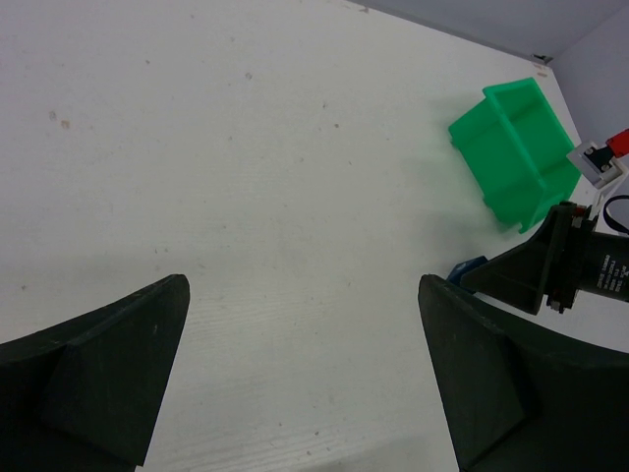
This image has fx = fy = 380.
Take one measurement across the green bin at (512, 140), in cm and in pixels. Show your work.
True size ≈ 13.7 cm
Edges: (475, 177), (561, 125)
Apparent size = √((561 − 475)² + (177 − 125)²) = 100 px
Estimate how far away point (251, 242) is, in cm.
34.4
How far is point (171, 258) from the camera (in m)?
0.307
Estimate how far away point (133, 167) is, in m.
0.318
